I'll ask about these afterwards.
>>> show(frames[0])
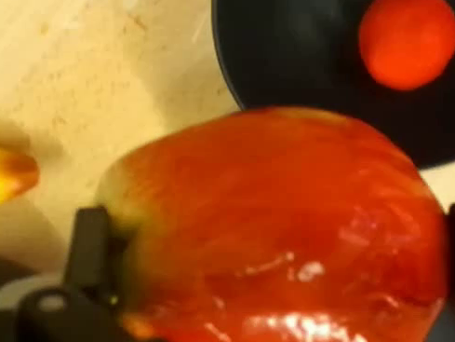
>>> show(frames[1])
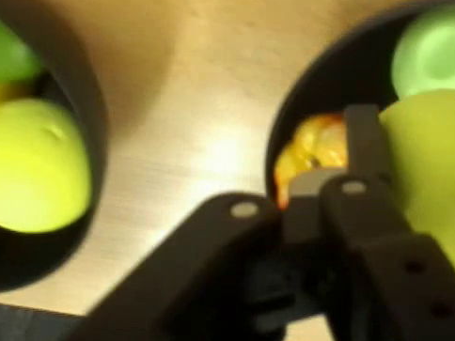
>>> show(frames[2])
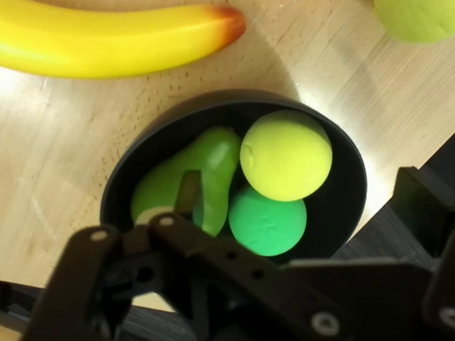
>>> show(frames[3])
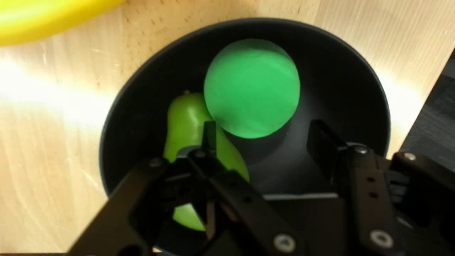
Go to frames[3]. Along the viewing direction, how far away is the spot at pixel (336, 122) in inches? 7.4 in
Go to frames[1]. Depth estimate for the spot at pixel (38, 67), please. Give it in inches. 13.2 in
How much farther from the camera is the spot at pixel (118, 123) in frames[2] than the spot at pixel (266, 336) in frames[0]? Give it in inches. 4.5 in
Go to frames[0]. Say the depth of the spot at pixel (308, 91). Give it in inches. 13.2 in
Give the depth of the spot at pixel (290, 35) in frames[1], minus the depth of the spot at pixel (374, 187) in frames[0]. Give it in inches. 7.6 in
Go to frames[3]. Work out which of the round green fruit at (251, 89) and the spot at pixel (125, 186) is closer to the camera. The spot at pixel (125, 186)
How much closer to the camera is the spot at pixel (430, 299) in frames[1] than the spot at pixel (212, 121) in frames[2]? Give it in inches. 6.2 in
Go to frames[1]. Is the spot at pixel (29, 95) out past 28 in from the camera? No
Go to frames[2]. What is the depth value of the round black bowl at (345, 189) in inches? 9.3 in
